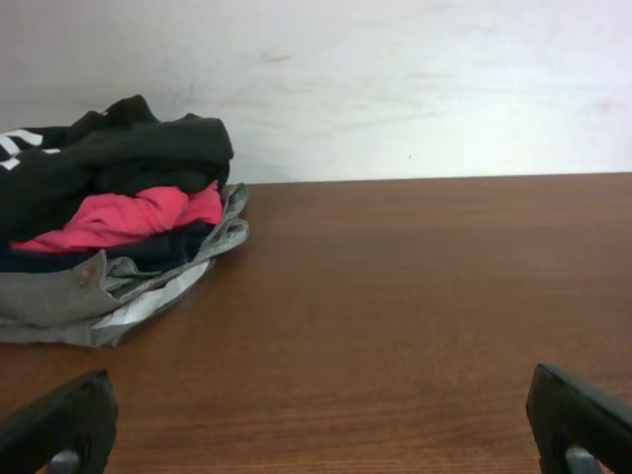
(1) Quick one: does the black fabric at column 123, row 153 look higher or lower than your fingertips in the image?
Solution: higher
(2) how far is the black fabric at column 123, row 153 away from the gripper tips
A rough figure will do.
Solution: 344 mm
